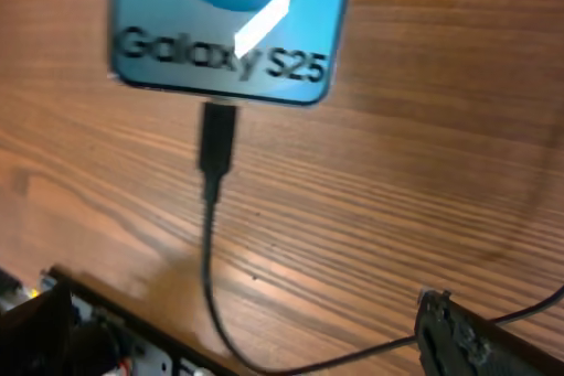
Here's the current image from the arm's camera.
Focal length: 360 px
- How far to the left or right of where the gripper is pointing is the phone? I need it in centimeters.
- That's 0.5cm to the left.
- What forward advance puts the fingertips level with the phone? I need it in centimeters.
- Close to 3.8cm.
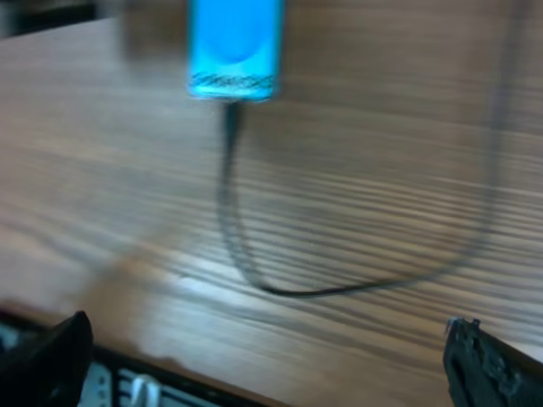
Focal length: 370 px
- How far to the left or right of where the gripper is pointing is the phone at 235,45? I need it in centimeters.
- That's 2.6cm to the left.
- What forward advance puts the fingertips level with the phone at 235,45? I need it in centimeters.
- Close to 21.9cm.
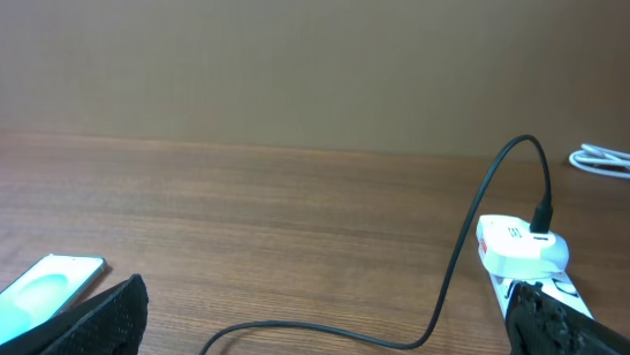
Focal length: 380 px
- How far to the left or right of where the gripper is pointing is the socket at 525,248? I need it in centimeters.
- That's 17.3cm to the right.
- What forward advance puts the fingertips level with the socket at 525,248? I need it in centimeters.
- Close to 19.6cm.
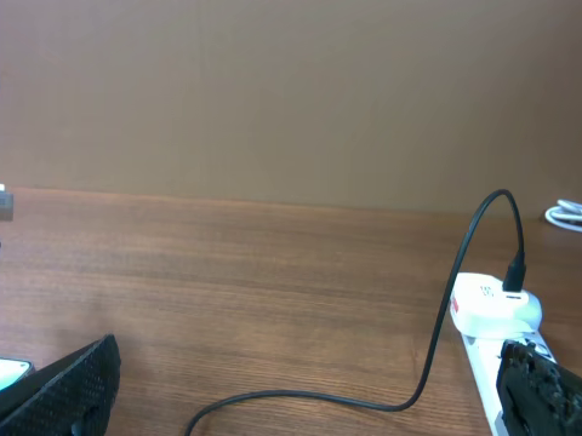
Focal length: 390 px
- How far to the left or right of where the gripper is pointing is the socket at 490,310? I need it in centimeters.
- That's 15.1cm to the right.
- What forward advance puts the fingertips level with the socket at 490,310? I need it in centimeters.
- Close to 19.8cm.
